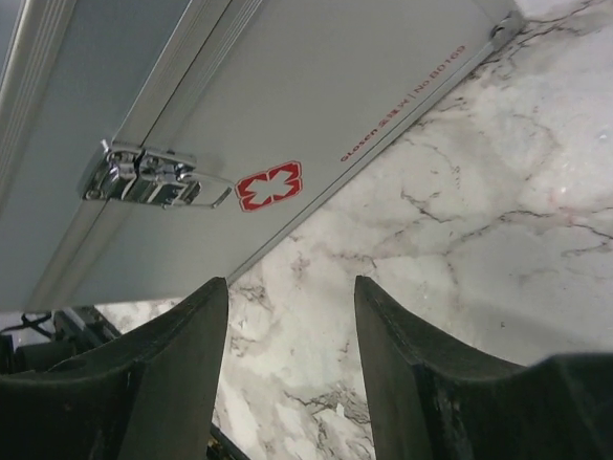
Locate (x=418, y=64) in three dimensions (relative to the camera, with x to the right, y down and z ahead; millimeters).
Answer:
(45, -67, 166)

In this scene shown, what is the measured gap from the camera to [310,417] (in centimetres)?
24.3

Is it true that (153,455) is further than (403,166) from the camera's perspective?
No

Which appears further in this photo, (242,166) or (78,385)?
(242,166)

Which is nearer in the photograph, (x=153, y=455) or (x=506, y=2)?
(x=153, y=455)

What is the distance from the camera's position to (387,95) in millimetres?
176

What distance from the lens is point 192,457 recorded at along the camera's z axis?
0.101 metres

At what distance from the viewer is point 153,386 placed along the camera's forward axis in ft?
0.253

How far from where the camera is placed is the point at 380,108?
18.1 centimetres

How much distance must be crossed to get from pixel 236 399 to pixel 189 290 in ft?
0.290

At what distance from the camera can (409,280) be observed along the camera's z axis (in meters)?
0.203

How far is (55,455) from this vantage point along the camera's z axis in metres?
0.053

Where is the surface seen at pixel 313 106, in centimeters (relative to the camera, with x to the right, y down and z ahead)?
(0.3, -4.9, 16.4)

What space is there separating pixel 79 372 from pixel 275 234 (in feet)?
0.606

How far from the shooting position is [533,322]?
0.164 metres

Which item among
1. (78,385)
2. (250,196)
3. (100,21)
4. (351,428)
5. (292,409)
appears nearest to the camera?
(78,385)

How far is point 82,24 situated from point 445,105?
0.496ft

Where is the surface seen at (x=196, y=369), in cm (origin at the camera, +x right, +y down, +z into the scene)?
(-2.8, 3.6, 10.6)

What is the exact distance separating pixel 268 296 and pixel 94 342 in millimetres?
311

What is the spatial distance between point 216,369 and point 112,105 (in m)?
0.088

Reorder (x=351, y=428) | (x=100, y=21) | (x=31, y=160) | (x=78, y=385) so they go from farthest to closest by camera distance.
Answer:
(x=351, y=428)
(x=31, y=160)
(x=100, y=21)
(x=78, y=385)

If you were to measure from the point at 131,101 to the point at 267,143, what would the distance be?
59 mm

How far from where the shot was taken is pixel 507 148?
0.568ft
